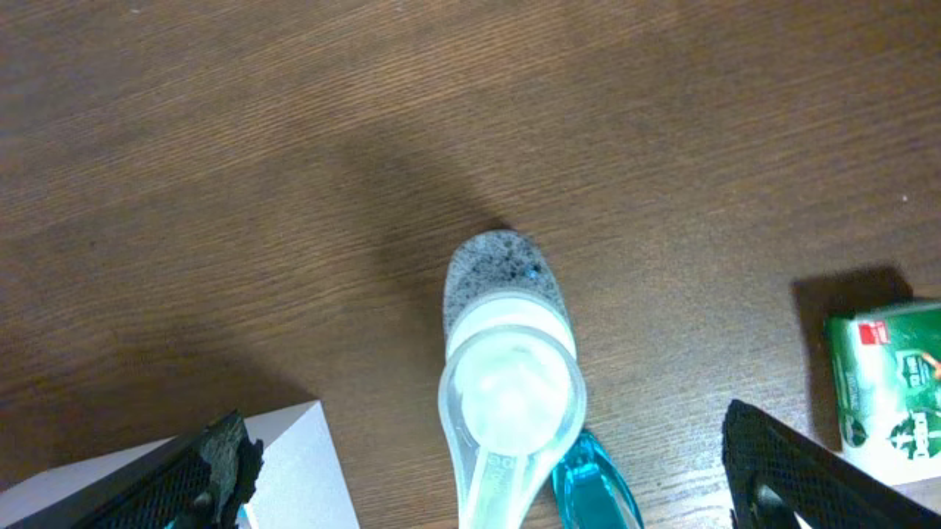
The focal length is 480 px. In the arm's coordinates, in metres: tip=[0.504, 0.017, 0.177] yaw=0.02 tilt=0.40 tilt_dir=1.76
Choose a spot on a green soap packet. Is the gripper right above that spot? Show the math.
Green soap packet: at (887, 338)
Going straight down, the gripper lands at: (471, 407)
Offset right in the picture: about 0.198 m
Offset up in the picture: about -0.005 m (as if seen from straight overhead; perspective puts the point's pixel above the landing spot)
Picture right, in the arm's axes = (cos(yaw), sin(yaw)) = (cos(0.02), sin(0.02)) = (1.000, 0.020)
Picture up, in the arm's axes = (-sin(yaw), cos(yaw)) = (-0.020, 1.000)
Move = offset right * picture right + offset up * picture up = 0.198 * (1.000, 0.020) + (-0.005) * (-0.020, 1.000) = (0.198, -0.001) m
Target = tip + move = (0.504, 0.017) + (0.198, -0.001) = (0.702, 0.016) m
Length of the move = sqrt(0.198^2 + (-0.001)^2) = 0.198 m
Lined up (within 0.02 m)? 0.198 >= 0.02, so no
